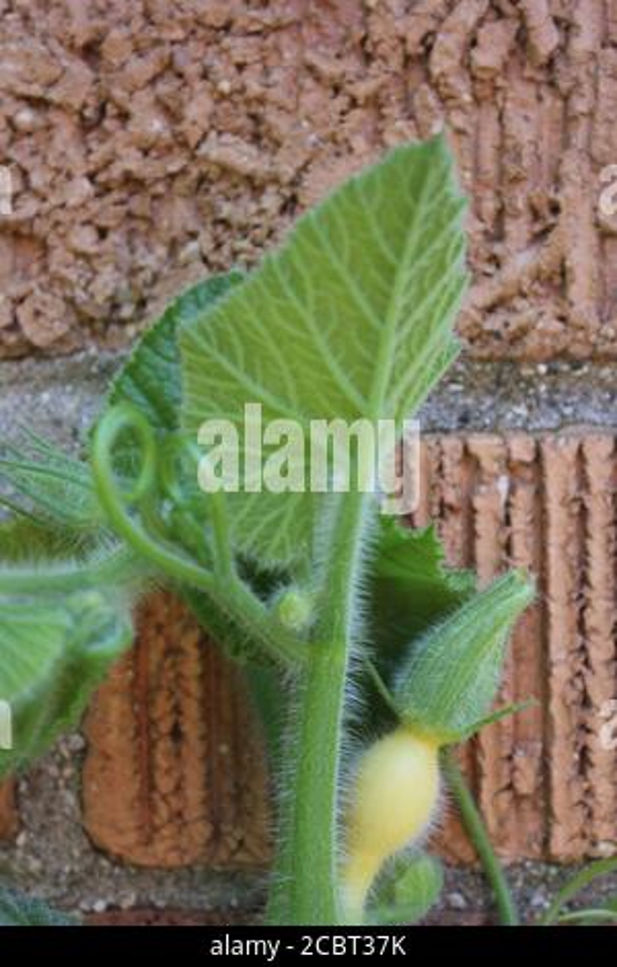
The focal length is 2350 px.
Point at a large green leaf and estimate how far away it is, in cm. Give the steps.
Pixel: (334, 324)
Endpoints: (235, 542), (445, 147)
Apparent size = √((445 − 235)² + (542 − 147)²) = 447 px
True size ≈ 5.4 cm
Distance from the camera = focal length × true size ÷ apparent size = 2350 × 5.4 ÷ 447 = 28.4 cm
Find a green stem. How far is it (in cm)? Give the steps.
Pixel: (319, 741)
Endpoints: (299, 922), (348, 494)
Apparent size = √((348 − 299)² + (922 − 494)²) = 431 px
True size ≈ 5.5 cm
Distance from the camera = focal length × true size ÷ apparent size = 2350 × 5.5 ÷ 431 = 30.0 cm
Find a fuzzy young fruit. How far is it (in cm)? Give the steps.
Pixel: (387, 809)
Endpoints: (346, 918), (416, 735)
Apparent size = √((416 − 346)² + (918 − 735)²) = 196 px
True size ≈ 2.7 cm
Distance from the camera = focal length × true size ÷ apparent size = 2350 × 2.7 ÷ 196 = 32.4 cm
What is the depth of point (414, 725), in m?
0.321
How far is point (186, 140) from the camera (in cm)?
35.6
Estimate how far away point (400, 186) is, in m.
0.271
